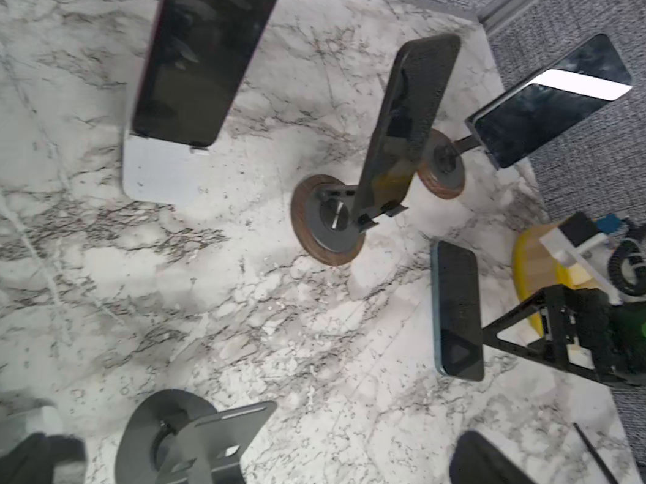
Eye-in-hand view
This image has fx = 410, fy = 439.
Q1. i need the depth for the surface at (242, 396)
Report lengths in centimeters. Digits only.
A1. 34.3

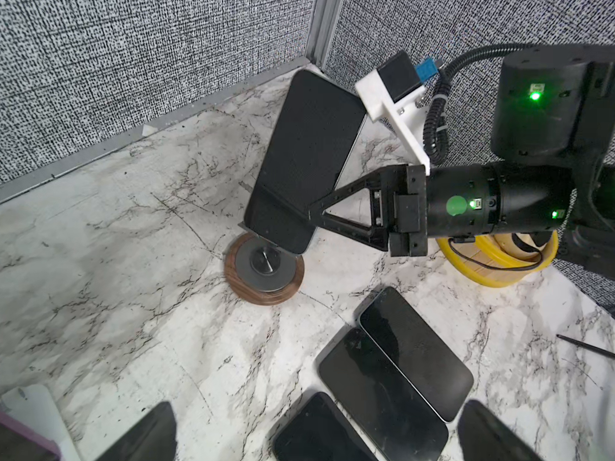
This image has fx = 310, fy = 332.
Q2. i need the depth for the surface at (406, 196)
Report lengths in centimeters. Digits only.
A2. 22.6

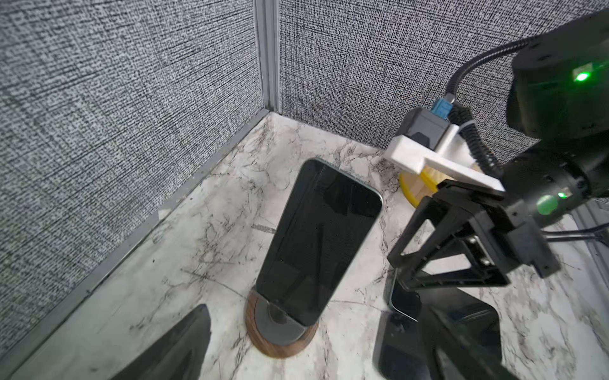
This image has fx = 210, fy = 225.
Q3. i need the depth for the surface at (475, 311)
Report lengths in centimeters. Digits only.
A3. 29.5

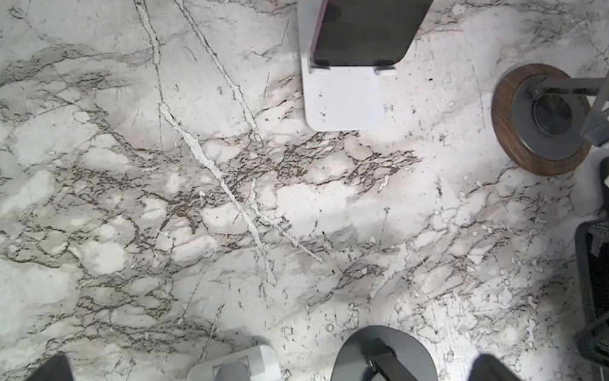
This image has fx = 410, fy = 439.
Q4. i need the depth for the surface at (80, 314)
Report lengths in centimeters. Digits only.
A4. 28.2

